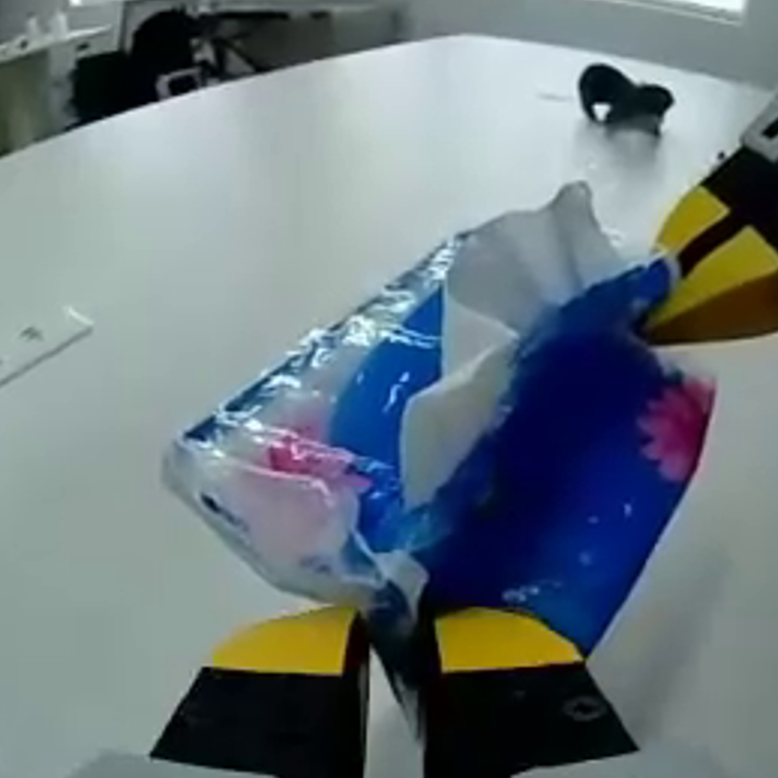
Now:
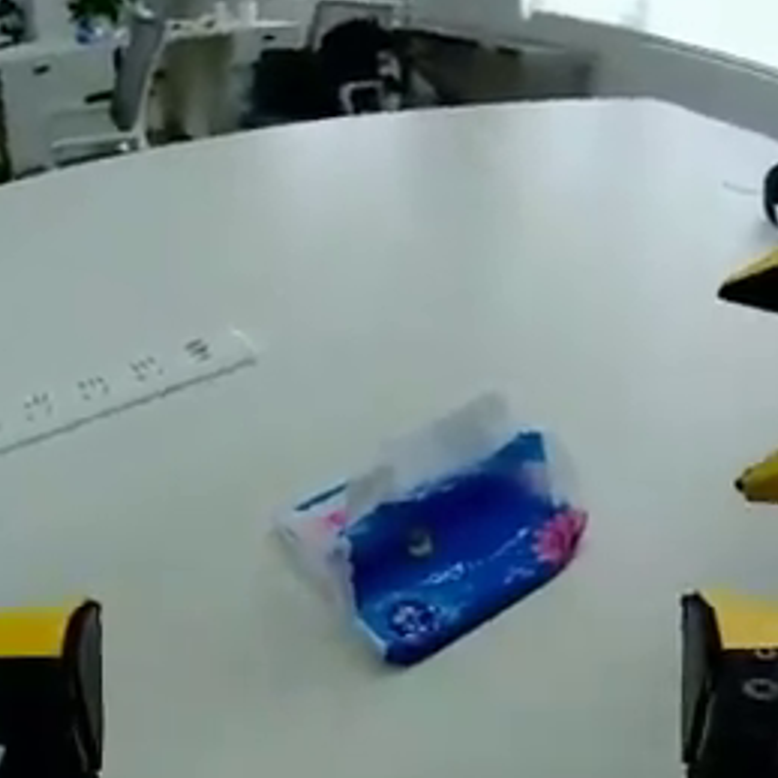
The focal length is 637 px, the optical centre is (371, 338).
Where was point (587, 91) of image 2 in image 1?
[397, 38]
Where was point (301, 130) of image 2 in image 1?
[124, 119]
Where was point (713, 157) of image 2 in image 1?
[526, 74]
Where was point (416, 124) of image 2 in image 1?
[233, 93]
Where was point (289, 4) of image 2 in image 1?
[98, 10]
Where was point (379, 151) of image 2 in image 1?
[201, 124]
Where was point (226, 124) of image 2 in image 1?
[51, 133]
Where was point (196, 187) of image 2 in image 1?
[28, 190]
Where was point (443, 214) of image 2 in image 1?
[260, 167]
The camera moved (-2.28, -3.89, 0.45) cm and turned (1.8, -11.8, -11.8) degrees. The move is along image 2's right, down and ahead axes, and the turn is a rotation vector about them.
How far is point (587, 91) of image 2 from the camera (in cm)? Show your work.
Match in image 1: (397, 38)
Lens distortion: too large to triangulate
Depth: about 232.9 cm
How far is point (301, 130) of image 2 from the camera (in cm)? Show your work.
Match in image 1: (124, 119)
Lens distortion: too large to triangulate
Depth: about 102.3 cm
